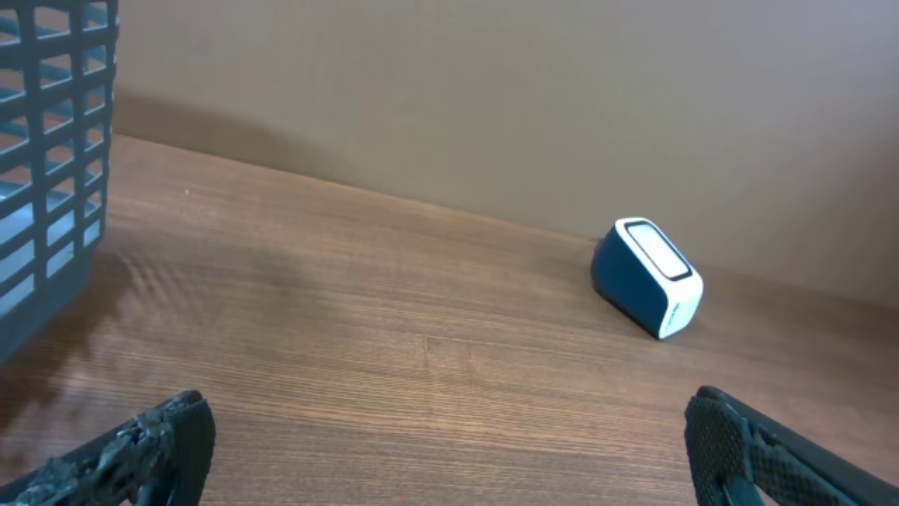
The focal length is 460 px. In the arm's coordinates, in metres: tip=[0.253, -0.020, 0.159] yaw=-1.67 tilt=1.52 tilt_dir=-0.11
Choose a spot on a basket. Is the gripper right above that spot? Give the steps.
Basket: pixel (63, 225)
Where the gripper would land: below the picture
Offset right in the picture ≈ -0.210 m
Offset up in the picture ≈ 0.176 m
Picture right, in the arm's axes = (cos(yaw), sin(yaw)) = (cos(-1.67), sin(-1.67)) = (-0.099, -0.995)
Picture up, in the arm's axes = (-sin(yaw), cos(yaw)) = (0.995, -0.099)
Move = offset right × picture right + offset up × picture up = -0.210 × (-0.099, -0.995) + 0.176 × (0.995, -0.099) = (0.196, 0.192) m
New position = tip + move = (0.253, -0.020) + (0.196, 0.192) = (0.449, 0.172) m
Length of the move = √(0.196² + 0.192²) = 0.274 m
Lined up (within 0.02 m)? 0.274 ≥ 0.02, so no
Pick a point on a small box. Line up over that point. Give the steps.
Small box: pixel (648, 280)
Where the gripper would land: below the picture
Offset right in the picture ≈ 0.255 m
Offset up in the picture ≈ 0.346 m
Picture right, in the arm's axes = (cos(yaw), sin(yaw)) = (cos(-1.67), sin(-1.67)) = (-0.099, -0.995)
Picture up, in the arm's axes = (-sin(yaw), cos(yaw)) = (0.995, -0.099)
Move = offset right × picture right + offset up × picture up = 0.255 × (-0.099, -0.995) + 0.346 × (0.995, -0.099) = (0.319, -0.288) m
New position = tip + move = (0.253, -0.020) + (0.319, -0.288) = (0.572, -0.308) m
Length of the move = √(0.319² + (-0.288)²) = 0.430 m
Lined up to begin with (within 0.02 m)? 0.430 ≥ 0.02, so no
